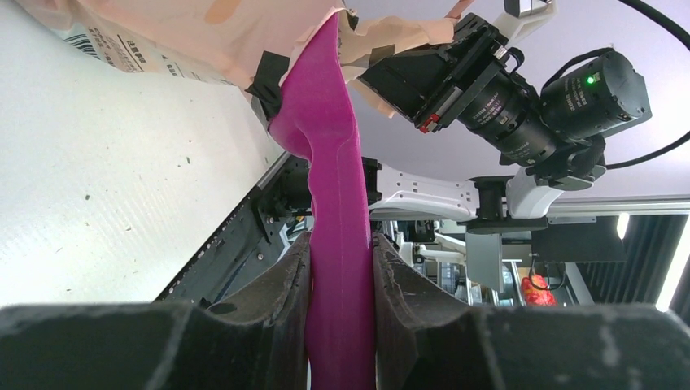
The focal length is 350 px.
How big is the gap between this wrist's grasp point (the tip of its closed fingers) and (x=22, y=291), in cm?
22.1

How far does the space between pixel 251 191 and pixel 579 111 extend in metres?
0.38

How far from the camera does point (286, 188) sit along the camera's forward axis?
1.765 ft

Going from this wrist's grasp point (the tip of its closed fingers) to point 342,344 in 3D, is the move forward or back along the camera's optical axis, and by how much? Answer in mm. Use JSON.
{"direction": "back", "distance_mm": 45}

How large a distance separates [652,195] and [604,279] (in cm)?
398.3

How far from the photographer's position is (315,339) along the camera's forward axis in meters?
0.11

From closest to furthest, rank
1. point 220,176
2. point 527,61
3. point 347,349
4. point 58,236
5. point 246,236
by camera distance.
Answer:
point 347,349 → point 58,236 → point 220,176 → point 246,236 → point 527,61

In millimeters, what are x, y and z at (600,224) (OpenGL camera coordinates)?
(653, -74, -894)

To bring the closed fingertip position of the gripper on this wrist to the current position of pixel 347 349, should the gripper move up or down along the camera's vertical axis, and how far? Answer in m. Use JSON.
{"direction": "down", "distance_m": 0.028}

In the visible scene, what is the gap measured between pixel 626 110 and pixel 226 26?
0.28 metres

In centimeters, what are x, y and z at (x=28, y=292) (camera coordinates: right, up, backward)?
(-20.5, -6.3, -22.4)

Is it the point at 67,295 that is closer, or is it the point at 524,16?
the point at 67,295

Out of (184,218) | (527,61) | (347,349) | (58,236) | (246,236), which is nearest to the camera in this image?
(347,349)

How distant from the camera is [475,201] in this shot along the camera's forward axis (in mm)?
579

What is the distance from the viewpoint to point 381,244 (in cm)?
12.4

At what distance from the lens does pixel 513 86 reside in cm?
30.8

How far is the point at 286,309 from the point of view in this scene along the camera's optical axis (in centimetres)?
7.3

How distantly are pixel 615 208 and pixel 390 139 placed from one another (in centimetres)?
52.4

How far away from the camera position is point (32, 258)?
22.7cm

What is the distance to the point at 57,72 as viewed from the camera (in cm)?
24.6

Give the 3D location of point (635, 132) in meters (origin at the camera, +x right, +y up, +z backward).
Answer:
(0.589, 0.129, -0.706)

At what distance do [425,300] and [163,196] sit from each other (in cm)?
32.3

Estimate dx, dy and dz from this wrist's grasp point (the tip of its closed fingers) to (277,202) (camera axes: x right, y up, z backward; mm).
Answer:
(-103, 8, -374)

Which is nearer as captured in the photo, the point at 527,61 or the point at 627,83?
the point at 627,83

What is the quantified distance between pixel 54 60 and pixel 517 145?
14.96 inches

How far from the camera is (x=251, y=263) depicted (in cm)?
46.9

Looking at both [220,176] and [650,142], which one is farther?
[650,142]
